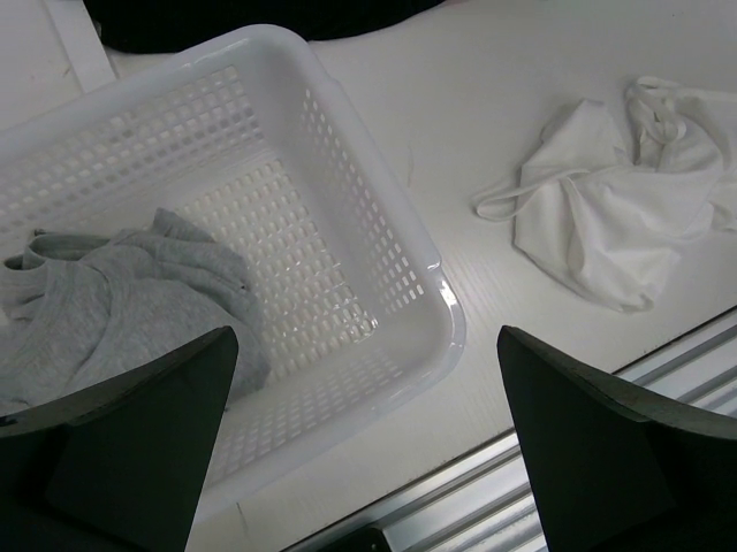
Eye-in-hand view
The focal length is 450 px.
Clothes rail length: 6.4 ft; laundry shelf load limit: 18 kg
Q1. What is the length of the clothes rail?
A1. 6.4 ft

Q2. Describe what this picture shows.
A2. A gripper's two dark fingers are above a pale table with a white plastic basket holding grey cloth, and a crumpled white garment with thin straps lies to the right.

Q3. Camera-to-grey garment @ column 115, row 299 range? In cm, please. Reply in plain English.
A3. That's 28.7 cm.

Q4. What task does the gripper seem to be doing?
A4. It seems to be sorting or moving clothes between the table and a container.

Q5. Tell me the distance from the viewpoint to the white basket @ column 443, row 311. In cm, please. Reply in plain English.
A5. Close to 27.7 cm.

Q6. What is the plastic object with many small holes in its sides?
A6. A white basket

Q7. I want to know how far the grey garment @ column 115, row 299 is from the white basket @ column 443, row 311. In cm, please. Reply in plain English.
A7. I'd say 20.9 cm.

